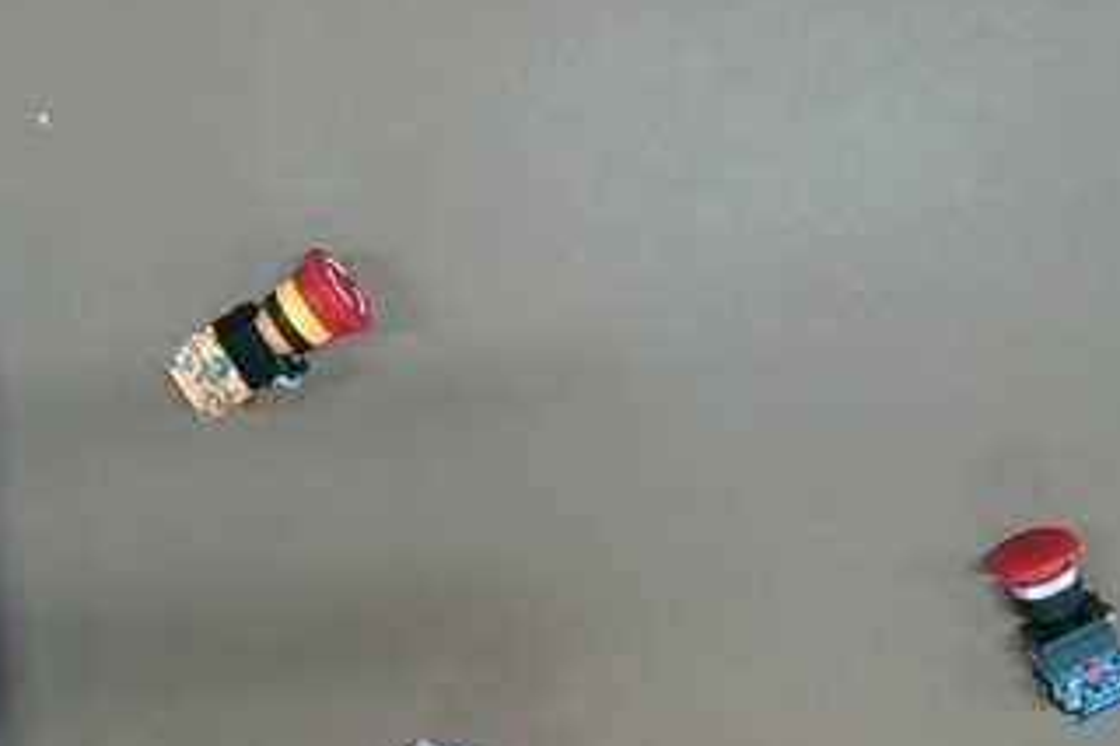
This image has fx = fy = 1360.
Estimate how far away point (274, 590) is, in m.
0.583
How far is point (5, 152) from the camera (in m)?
0.550
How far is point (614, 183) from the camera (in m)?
0.565
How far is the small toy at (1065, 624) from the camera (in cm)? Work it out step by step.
True size ≈ 8.4 cm
Edge pixels: (1020, 533), (1108, 709)
Size in the image = √((1108 − 1020)² + (709 − 533)²) = 197 px
Depth = focal length × true size / size in the image = 1360 × 8.4 / 197 = 58.0 cm
